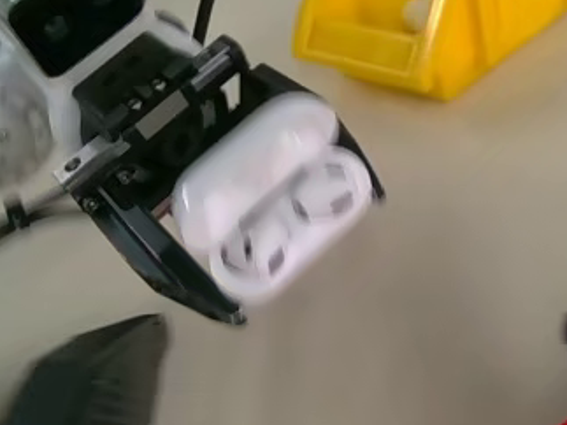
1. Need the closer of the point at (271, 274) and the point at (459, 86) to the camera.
the point at (271, 274)
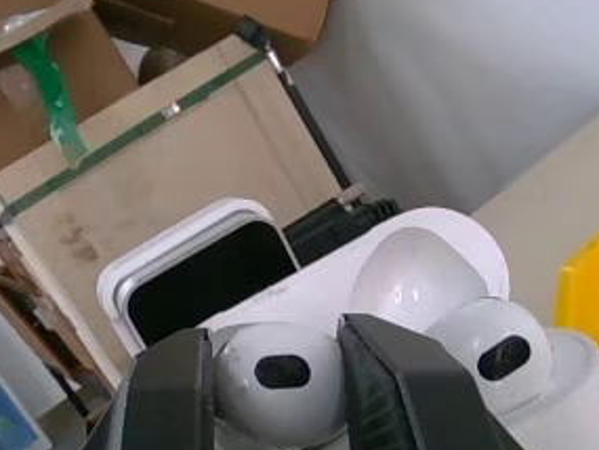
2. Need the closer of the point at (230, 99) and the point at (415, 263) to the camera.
the point at (415, 263)
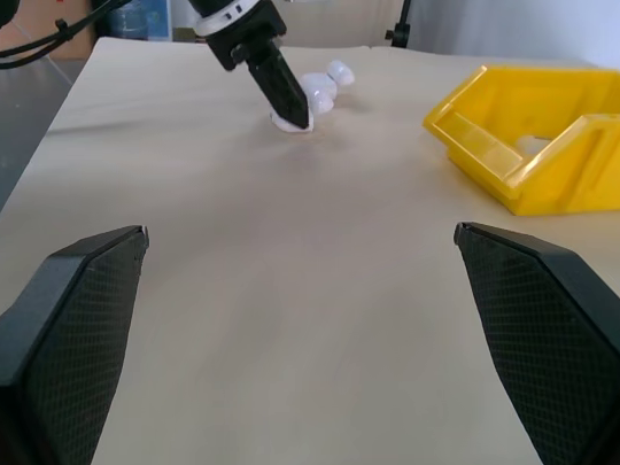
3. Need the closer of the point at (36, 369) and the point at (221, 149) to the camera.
the point at (36, 369)
